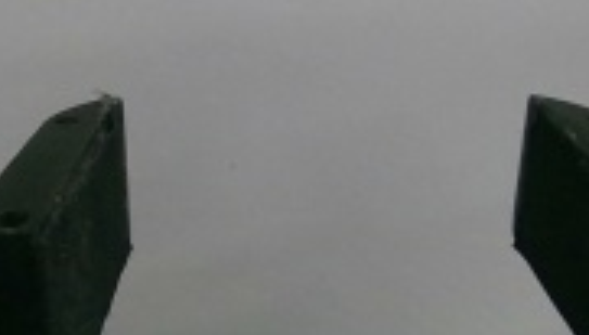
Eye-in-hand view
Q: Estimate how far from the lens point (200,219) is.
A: I'd estimate 6.4 in.
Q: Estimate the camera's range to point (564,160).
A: I'd say 3.6 in.
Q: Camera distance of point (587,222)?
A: Maybe 3.4 in.
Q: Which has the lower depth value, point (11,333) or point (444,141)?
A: Point (11,333) is closest.
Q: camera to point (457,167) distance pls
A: I'd say 7.1 in.
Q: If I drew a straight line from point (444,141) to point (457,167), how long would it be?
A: Best guess: 0.3 in.
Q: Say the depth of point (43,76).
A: It's about 6.9 in away.
